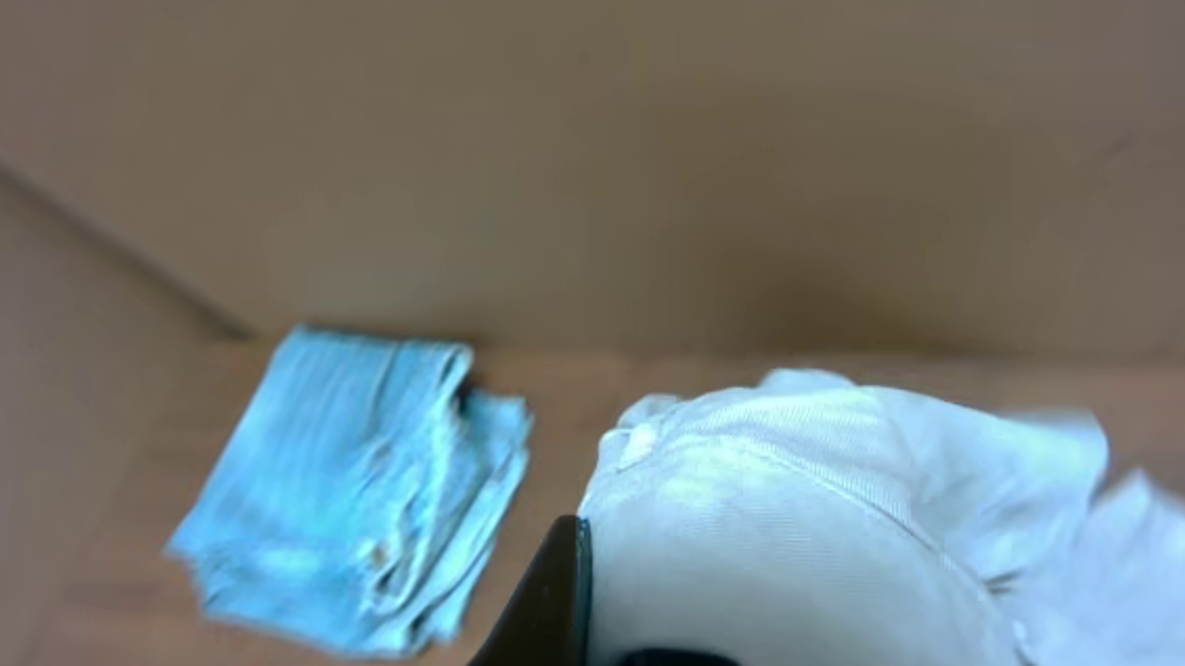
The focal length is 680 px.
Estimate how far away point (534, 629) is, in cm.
6.4
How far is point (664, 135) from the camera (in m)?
0.37
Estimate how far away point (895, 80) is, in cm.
31.6
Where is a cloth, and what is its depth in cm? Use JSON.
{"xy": [331, 541], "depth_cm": 53.8}
